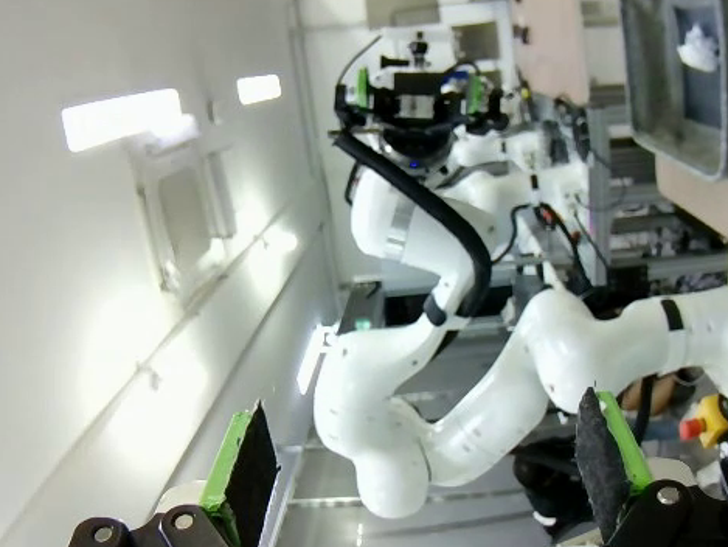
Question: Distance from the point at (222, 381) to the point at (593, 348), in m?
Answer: That's roughly 2.70 metres.

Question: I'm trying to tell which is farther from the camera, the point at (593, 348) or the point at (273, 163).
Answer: The point at (273, 163), by depth.

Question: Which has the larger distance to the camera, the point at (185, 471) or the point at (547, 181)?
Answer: The farther one is the point at (185, 471).

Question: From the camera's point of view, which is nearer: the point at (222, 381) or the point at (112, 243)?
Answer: That would be the point at (112, 243).

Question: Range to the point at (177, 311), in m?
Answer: It's about 2.78 metres away.

